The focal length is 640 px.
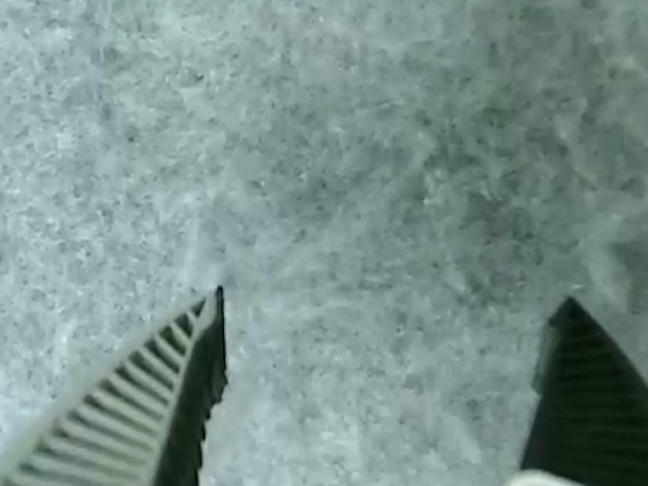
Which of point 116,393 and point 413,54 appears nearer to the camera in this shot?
point 116,393

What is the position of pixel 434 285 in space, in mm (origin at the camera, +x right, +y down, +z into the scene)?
(26, 10, 151)

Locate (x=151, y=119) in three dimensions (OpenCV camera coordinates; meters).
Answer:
(-0.042, -0.030, 0.154)

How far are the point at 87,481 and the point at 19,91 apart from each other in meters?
0.111

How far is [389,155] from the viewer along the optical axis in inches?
5.85

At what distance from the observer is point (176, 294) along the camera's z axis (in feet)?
0.522

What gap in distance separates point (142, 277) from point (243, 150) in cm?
4.1

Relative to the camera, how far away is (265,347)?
0.158 m

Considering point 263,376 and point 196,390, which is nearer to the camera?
point 196,390

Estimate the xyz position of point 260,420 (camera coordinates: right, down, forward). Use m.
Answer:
(-0.016, 0.044, 0.160)

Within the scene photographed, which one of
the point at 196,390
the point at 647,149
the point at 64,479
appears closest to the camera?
the point at 64,479

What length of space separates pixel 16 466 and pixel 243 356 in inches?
3.01

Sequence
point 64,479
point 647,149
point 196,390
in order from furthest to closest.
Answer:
1. point 647,149
2. point 196,390
3. point 64,479

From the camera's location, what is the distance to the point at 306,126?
0.492ft

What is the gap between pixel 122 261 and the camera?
0.525 ft

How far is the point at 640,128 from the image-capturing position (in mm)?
142

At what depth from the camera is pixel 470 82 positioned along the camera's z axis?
145 mm

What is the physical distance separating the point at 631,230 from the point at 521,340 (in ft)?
0.113

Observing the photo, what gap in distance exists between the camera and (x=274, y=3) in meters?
0.147

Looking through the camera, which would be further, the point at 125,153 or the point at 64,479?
the point at 125,153

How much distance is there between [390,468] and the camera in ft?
0.520

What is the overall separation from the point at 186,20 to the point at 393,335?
9.0 cm

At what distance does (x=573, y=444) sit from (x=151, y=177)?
110 millimetres
